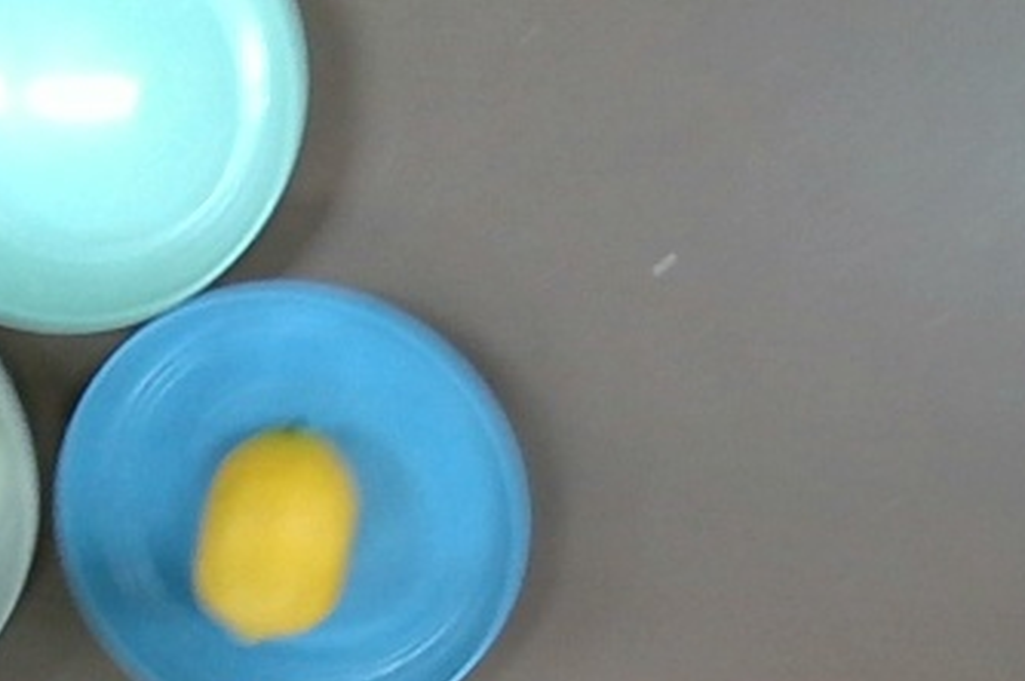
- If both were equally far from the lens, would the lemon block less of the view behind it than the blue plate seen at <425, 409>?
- yes
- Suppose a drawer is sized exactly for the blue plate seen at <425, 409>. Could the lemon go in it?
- yes
